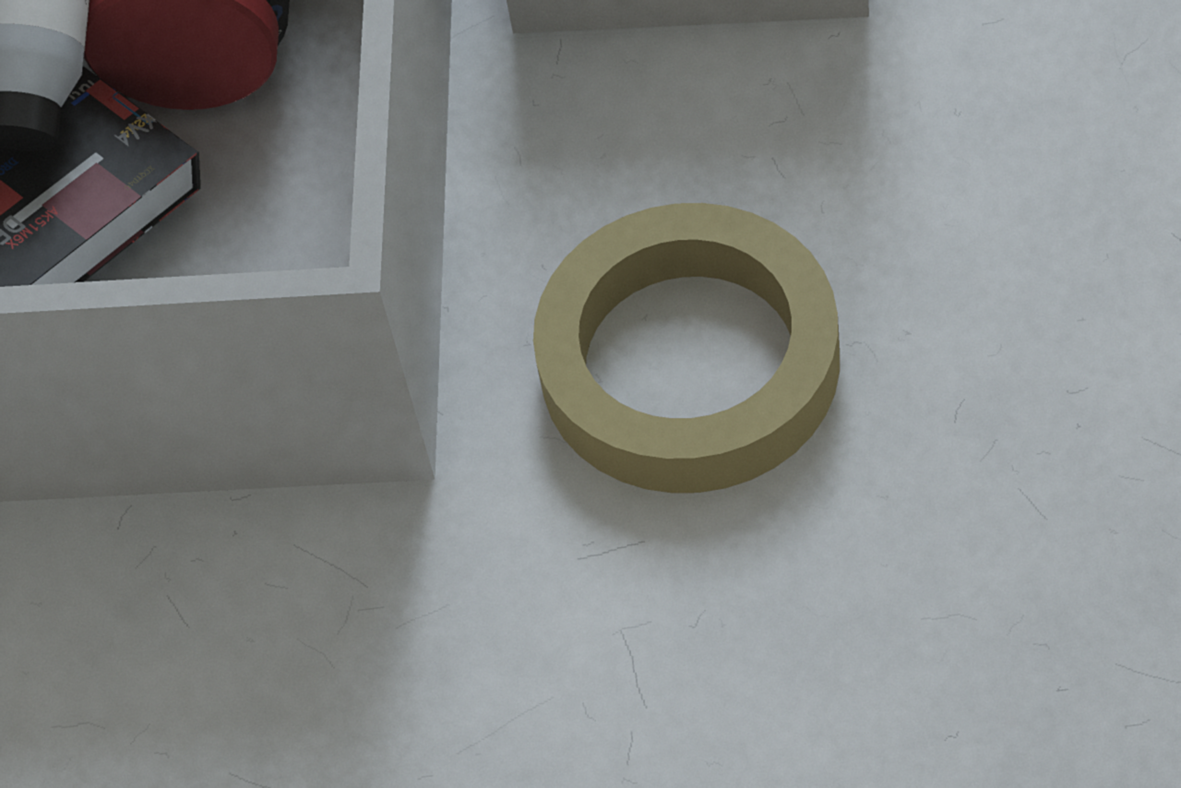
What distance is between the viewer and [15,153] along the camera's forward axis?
1.084m

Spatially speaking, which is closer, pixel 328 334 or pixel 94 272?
pixel 328 334

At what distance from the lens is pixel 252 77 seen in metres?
1.117

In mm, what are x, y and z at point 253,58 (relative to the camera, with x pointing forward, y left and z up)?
(1107, 128, 127)

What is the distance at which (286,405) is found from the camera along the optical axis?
1001mm

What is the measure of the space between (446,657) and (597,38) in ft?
0.895

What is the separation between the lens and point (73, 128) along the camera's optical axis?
3.587 ft

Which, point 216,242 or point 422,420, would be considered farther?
point 216,242

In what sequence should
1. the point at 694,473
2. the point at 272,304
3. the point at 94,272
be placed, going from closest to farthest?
1. the point at 272,304
2. the point at 694,473
3. the point at 94,272

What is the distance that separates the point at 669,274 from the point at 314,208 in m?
0.141

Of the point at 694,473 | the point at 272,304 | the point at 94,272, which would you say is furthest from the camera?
the point at 94,272

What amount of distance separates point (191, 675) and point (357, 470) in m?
0.093

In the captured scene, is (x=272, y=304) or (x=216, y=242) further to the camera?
(x=216, y=242)

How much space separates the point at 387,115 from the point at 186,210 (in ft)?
0.530

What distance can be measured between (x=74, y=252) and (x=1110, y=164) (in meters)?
0.384

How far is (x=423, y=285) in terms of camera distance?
1.041 meters

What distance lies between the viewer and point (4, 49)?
1.053 meters

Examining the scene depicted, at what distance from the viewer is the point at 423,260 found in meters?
1.045

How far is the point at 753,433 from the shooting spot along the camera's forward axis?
39.81 inches

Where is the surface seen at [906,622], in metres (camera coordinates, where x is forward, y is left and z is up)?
(0.993, -0.107, -0.078)

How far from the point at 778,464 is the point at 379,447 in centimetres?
14.0

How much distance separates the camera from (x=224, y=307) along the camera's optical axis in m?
0.950

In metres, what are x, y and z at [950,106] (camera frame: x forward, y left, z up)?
(1.107, -0.137, 0.109)
